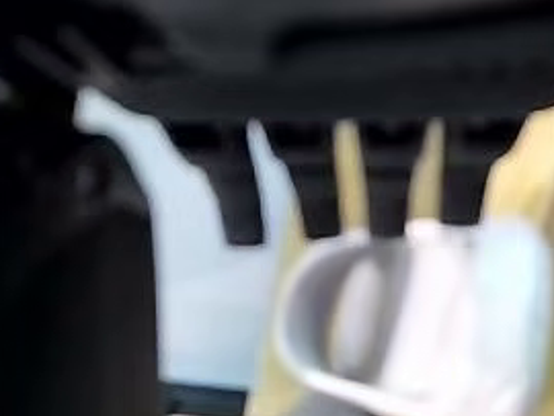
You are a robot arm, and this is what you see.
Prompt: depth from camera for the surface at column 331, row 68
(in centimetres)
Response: About 6.7 centimeters from the camera.

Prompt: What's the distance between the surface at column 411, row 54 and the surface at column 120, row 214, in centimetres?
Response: Somewhere around 4.1 centimeters.

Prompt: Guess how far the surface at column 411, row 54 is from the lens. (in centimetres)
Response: Somewhere near 6.3 centimeters.

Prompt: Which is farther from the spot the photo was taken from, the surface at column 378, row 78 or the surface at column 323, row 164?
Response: The surface at column 323, row 164 lies farther out.

